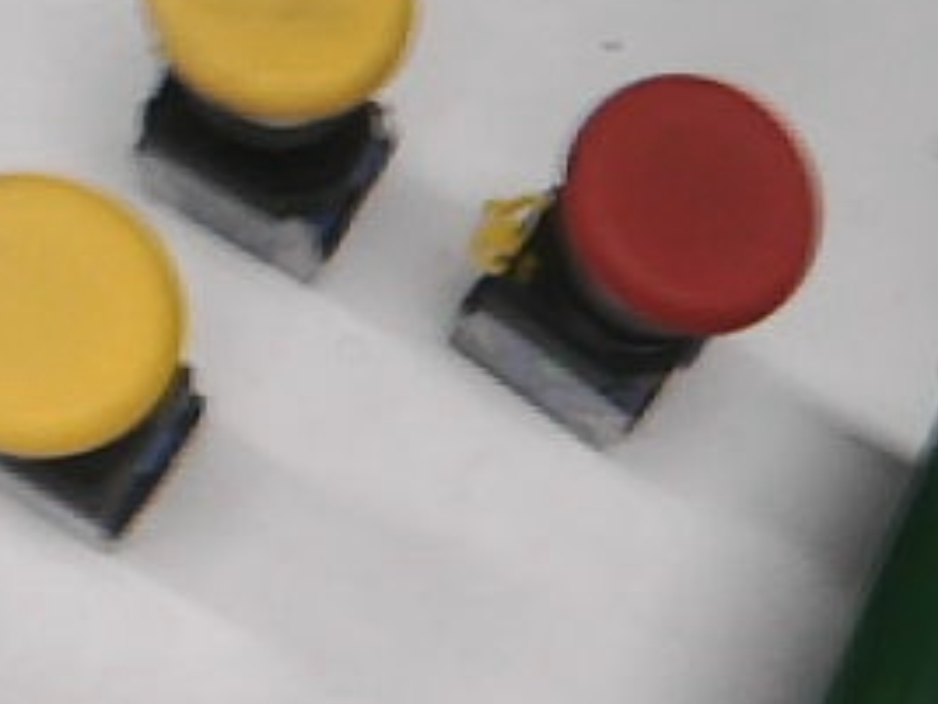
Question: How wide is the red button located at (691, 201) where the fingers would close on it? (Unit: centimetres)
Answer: 3.7cm

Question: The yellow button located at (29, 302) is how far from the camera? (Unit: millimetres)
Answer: 223mm

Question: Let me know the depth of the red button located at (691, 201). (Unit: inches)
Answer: 9.6in

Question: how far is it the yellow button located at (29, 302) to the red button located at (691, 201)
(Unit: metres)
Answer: 0.092m

